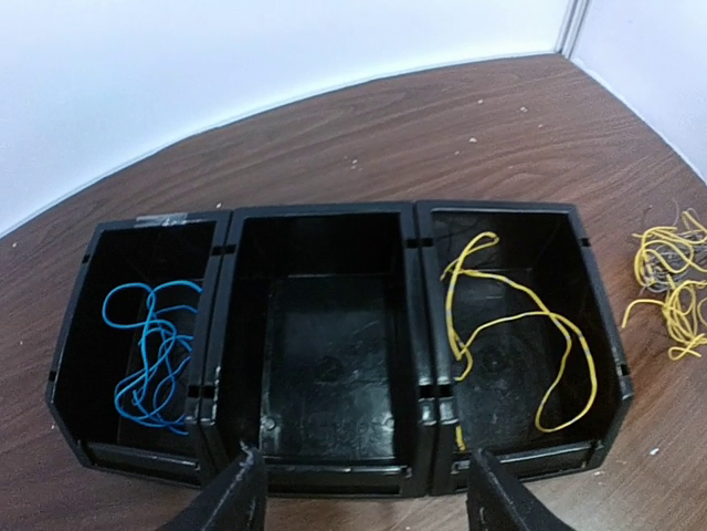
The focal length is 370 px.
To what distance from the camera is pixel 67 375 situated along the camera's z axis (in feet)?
0.62

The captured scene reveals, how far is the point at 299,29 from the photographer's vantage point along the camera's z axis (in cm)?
38.0

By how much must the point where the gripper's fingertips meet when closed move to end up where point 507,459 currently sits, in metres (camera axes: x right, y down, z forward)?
(0.083, 0.053, 0.094)

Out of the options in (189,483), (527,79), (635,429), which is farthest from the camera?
(527,79)

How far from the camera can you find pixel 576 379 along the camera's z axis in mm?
222

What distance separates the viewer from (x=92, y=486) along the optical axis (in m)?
0.21

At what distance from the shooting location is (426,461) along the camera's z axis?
0.18 metres

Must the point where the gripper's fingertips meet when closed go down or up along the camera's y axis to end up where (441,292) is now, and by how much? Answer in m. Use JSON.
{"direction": "up", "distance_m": 0.044}

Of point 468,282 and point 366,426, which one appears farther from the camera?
point 468,282

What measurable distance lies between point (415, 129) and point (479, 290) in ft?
0.68

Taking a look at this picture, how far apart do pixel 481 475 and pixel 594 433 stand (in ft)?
0.56

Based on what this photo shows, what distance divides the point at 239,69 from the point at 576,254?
413 millimetres

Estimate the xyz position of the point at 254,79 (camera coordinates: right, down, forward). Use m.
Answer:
(-0.136, -0.247, 0.410)

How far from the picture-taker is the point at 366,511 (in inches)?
8.39

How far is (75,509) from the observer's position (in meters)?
0.20

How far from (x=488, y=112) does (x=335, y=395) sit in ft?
1.23

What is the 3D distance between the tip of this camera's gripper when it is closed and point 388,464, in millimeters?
114

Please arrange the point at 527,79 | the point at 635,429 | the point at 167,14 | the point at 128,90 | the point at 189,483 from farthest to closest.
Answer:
the point at 527,79
the point at 128,90
the point at 167,14
the point at 635,429
the point at 189,483

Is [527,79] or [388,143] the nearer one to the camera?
[388,143]

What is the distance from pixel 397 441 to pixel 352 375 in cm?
5.7

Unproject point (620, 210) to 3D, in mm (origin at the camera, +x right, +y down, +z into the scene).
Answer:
(283, -72, 339)

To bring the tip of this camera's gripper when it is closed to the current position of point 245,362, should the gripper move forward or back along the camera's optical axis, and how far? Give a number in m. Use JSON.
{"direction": "forward", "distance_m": 0.134}

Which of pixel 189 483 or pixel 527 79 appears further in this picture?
pixel 527 79

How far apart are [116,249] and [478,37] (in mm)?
564

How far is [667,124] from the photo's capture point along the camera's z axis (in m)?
0.43

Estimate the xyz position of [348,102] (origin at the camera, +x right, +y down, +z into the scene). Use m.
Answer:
(-0.018, -0.215, 0.426)

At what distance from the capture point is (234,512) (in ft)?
0.23
